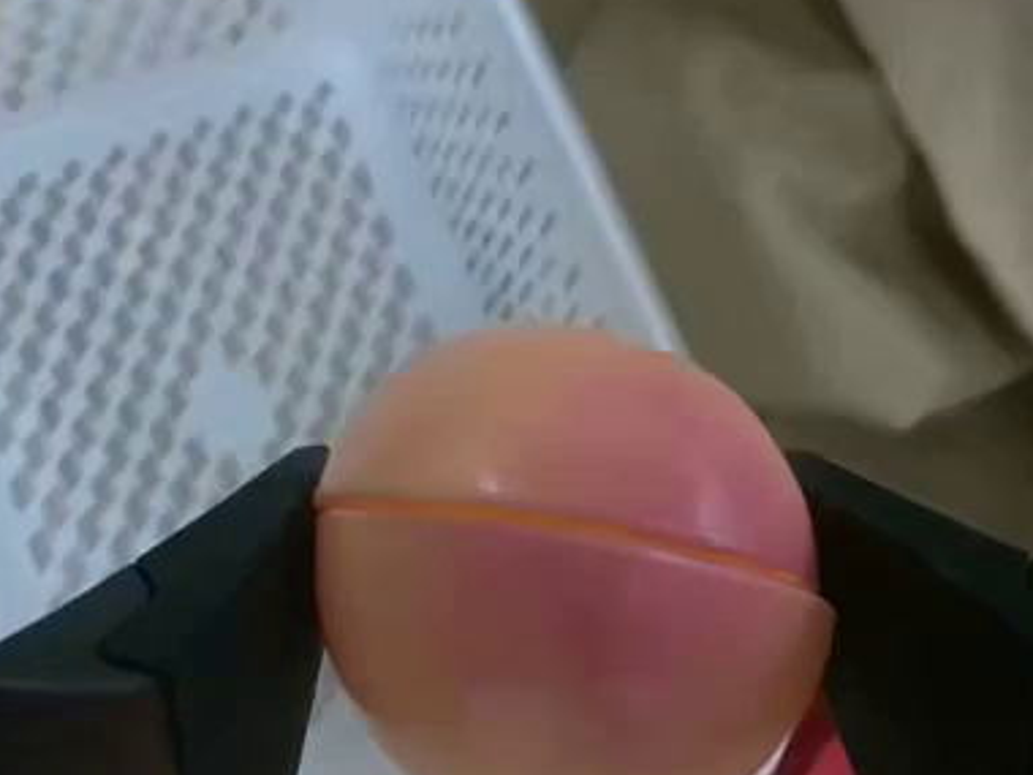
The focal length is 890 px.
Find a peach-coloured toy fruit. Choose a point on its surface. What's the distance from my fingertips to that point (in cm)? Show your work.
Where the fingertips would meet: at (579, 489), depth ≈ 10.9 cm
Peach-coloured toy fruit: at (580, 621), depth ≈ 7.5 cm
Ahead = object depth - fingertip depth = 7.5 - 10.9 = -3.4 cm
Right of the fingertips ≈ -0.3 cm
Down from the fingertips ≈ 0.5 cm
Total distance = √(ahead² + right² + down²) = √((-3.4)² + (-0.3)² + 0.5²) = 3.4 cm
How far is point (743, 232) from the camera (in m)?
0.192
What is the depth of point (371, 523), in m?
0.081
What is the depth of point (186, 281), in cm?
21.4
